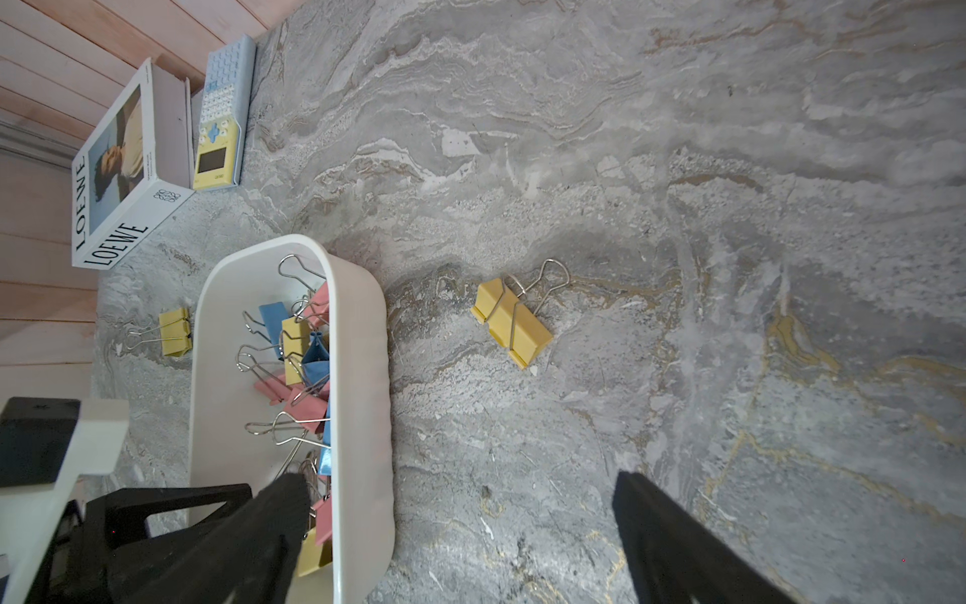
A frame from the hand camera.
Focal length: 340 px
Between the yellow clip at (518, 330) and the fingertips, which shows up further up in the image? The yellow clip at (518, 330) is further up in the image.
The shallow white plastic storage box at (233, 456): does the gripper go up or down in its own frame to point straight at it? You'd move down.
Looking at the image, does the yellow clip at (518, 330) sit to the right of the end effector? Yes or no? Yes.
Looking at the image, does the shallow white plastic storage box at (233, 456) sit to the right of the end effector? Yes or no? No.
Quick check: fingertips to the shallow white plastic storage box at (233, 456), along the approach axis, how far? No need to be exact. That'd be 13 cm.
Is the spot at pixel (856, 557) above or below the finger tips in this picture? In the picture, the spot at pixel (856, 557) is below the finger tips.
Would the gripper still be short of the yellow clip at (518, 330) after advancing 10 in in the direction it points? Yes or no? No.
